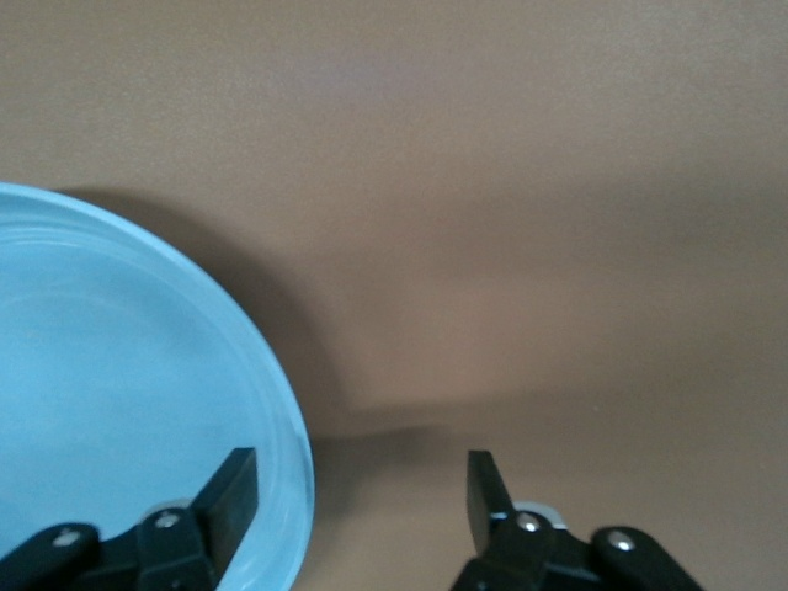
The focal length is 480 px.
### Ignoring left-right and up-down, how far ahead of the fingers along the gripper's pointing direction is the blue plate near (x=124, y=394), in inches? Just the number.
0.8

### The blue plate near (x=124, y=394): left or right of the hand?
left

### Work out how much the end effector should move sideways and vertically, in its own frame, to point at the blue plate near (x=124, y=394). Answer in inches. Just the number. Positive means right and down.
(-3.6, -0.8)

